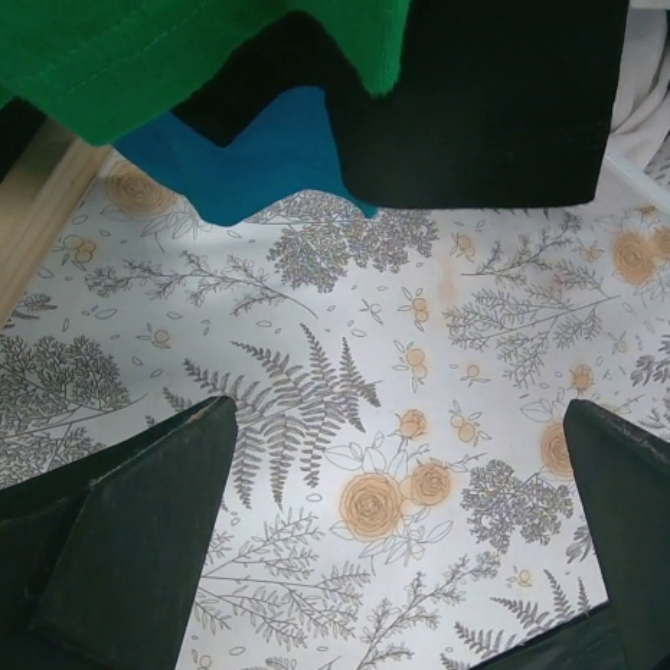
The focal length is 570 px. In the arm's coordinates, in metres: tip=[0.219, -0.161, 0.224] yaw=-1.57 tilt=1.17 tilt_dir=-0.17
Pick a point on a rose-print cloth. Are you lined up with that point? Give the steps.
Rose-print cloth: pixel (402, 353)
Where the gripper would land, going straight down: (273, 456)
Offset right in the image ≈ 0.079 m
Offset up in the image ≈ 0.069 m
Image right, in the arm's axes = (cos(yaw), sin(yaw)) = (cos(-1.57), sin(-1.57)) = (0.001, -1.000)
Image up, in the arm's axes = (-sin(yaw), cos(yaw)) = (1.000, 0.001)
Move = offset right · image right + offset up · image up = 0.079 · (0.001, -1.000) + 0.069 · (1.000, 0.001) = (0.069, -0.079) m
Goal = tip + move = (0.219, -0.161) + (0.069, -0.079) = (0.288, -0.240) m
Length of the move = √(0.069² + (-0.079)²) = 0.105 m
Lined up (within 0.02 m)? 0.105 ≥ 0.02, so no
